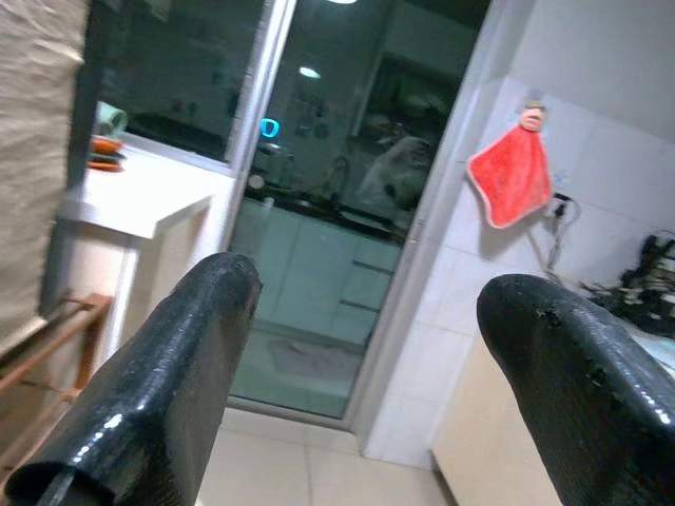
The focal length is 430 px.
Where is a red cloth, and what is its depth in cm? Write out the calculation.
Position in the image: (509, 173)
Opposite edges: (498, 140), (528, 213)
Span in the image = √((528 − 498)² + (213 − 140)²) = 79 px
True span ≈ 20.7 cm
Depth = focal length × true span ÷ span in the image = 430 × 20.7 ÷ 79 = 112.7 cm
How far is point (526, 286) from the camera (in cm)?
8.8
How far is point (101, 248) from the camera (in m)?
0.683
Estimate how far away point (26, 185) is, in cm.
42.9
